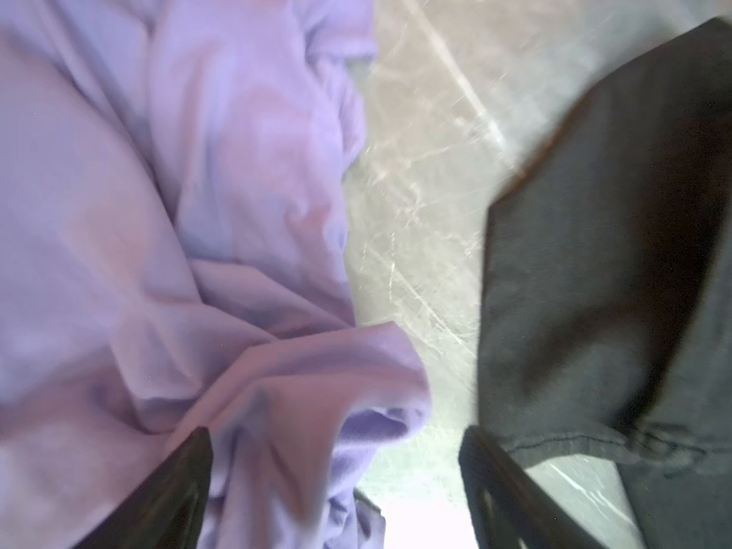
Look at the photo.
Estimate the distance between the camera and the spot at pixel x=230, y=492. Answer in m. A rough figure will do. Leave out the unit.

0.11

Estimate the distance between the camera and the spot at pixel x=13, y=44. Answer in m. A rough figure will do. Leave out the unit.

0.13

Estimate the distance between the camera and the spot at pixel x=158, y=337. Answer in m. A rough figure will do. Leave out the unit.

0.12

